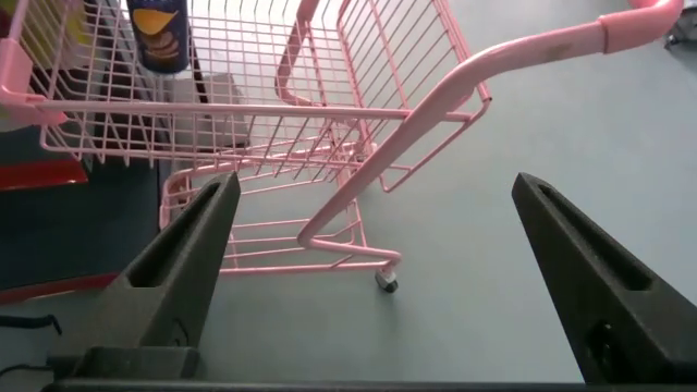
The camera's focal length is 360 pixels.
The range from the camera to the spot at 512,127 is 1442 mm.
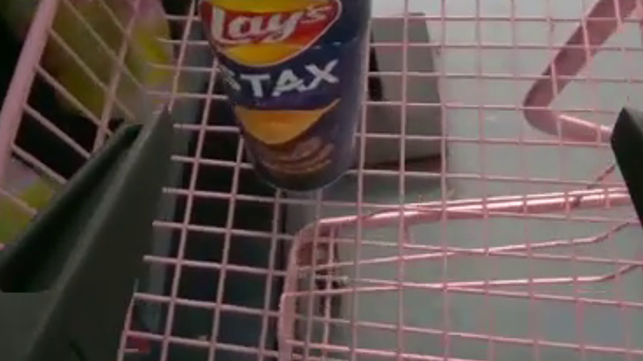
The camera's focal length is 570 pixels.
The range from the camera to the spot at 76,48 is 420 mm.
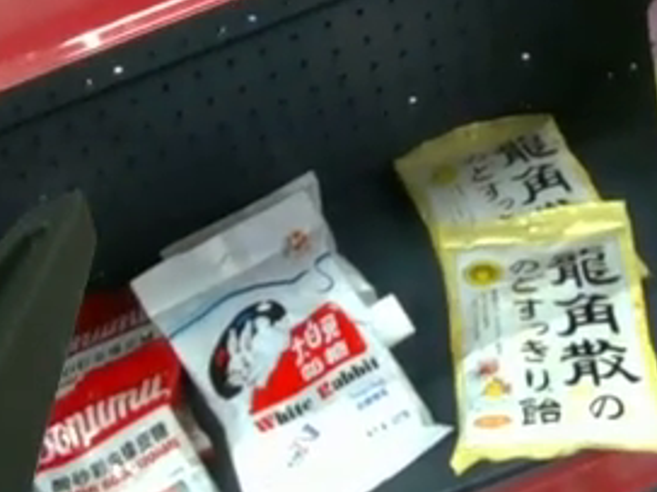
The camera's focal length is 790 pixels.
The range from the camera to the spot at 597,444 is 457 mm.
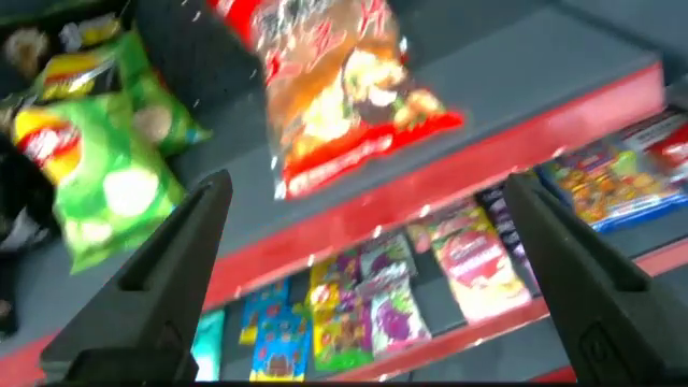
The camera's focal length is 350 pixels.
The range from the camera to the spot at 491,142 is 291 mm.
